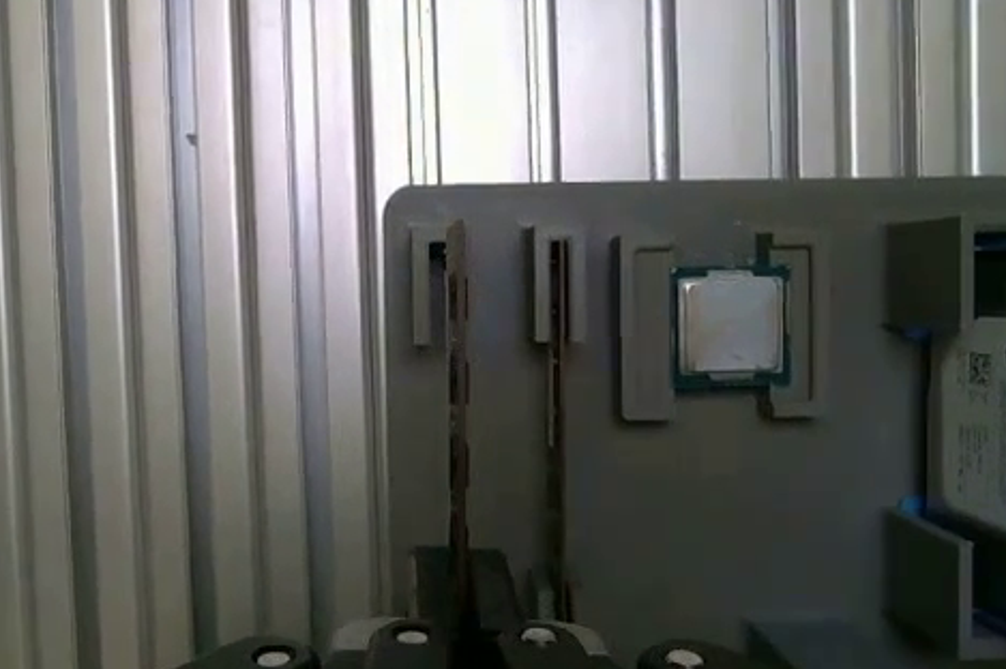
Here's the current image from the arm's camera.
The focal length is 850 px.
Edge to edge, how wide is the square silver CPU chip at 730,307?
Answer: Around 34mm across.
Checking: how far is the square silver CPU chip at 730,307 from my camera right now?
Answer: That's 258mm.
